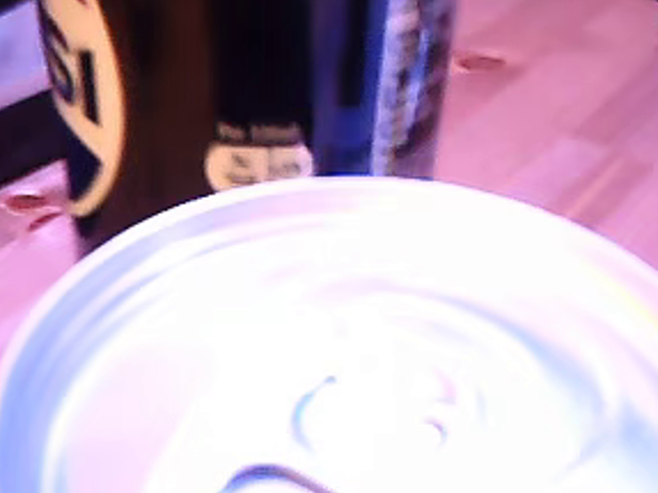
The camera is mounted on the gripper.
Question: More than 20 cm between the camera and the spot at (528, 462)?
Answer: No.

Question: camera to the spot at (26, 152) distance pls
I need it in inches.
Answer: 18.1 in.

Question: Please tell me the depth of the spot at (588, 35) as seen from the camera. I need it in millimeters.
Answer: 637 mm.

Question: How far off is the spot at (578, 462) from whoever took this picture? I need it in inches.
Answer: 2.9 in.

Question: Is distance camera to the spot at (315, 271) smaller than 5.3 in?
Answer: Yes.

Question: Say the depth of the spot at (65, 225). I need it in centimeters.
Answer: 43.6 cm.

